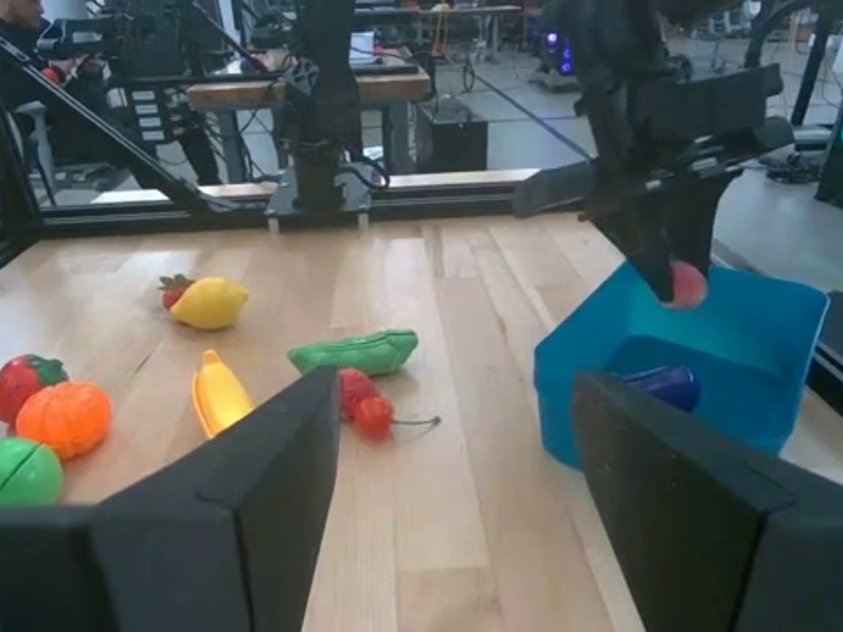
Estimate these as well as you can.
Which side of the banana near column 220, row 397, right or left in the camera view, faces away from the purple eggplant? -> left
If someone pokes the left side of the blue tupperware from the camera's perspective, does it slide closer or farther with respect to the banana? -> farther
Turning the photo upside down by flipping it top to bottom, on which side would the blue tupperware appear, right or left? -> right
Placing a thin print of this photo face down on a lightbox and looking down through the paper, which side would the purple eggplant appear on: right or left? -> left
